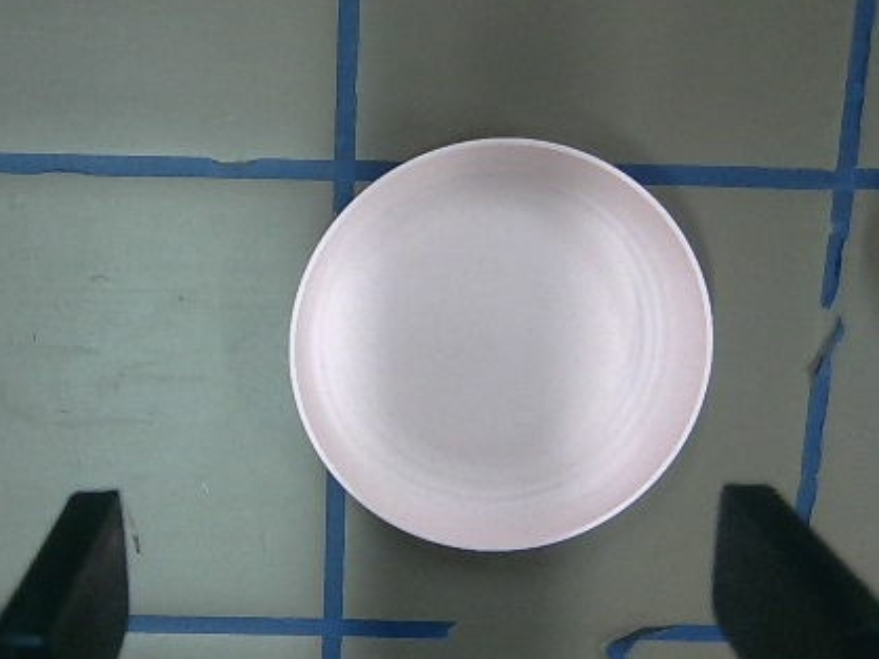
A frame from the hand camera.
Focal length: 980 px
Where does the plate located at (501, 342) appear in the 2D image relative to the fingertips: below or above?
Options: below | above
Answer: above
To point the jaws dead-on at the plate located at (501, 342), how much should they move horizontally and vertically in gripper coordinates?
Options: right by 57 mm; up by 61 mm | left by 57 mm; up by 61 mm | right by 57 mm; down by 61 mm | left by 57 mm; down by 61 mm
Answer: right by 57 mm; down by 61 mm
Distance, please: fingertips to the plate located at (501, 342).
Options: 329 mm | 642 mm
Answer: 329 mm
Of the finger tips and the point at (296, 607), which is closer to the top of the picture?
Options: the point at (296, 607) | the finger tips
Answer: the finger tips
